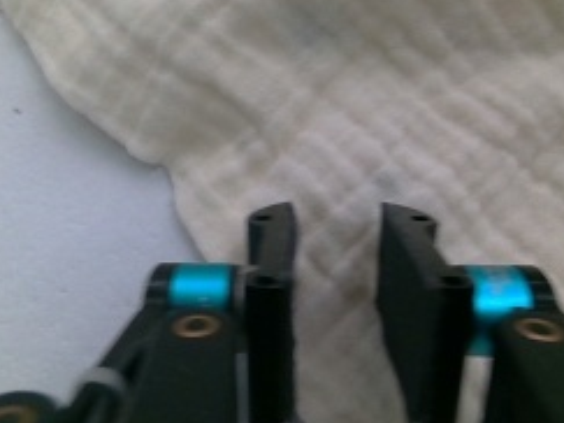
Along the camera's viewing axis, the cloth at (444, 128) is 12.5 cm out.
From the viewpoint of this photo, the spot at pixel (152, 242) is 12.1 cm away.
The distance from the camera to the spot at pixel (507, 149) is 12.1 cm.
The vector from the cloth at (444, 128) to the spot at pixel (152, 242) has a length of 7.7 cm.
The distance between the lens and the spot at pixel (539, 91) is 13.0 cm.
